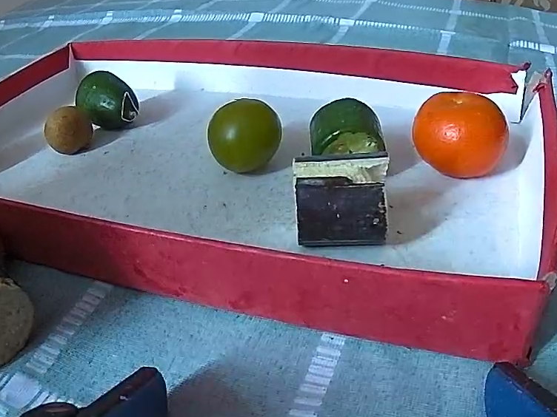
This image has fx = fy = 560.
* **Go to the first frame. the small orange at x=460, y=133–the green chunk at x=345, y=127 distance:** 5.1cm
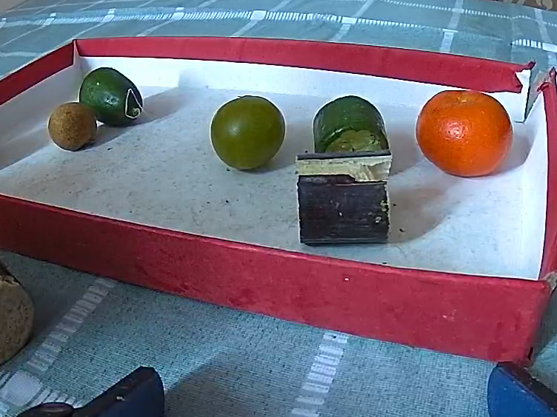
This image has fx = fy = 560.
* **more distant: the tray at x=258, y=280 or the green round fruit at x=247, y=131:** the green round fruit
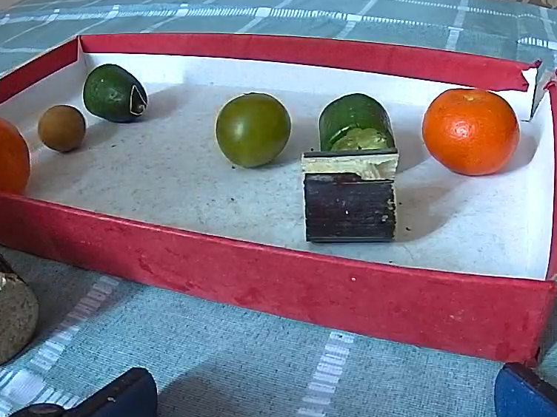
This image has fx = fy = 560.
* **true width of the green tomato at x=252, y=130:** 3.5cm
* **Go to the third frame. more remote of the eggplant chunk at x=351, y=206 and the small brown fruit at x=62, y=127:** the small brown fruit
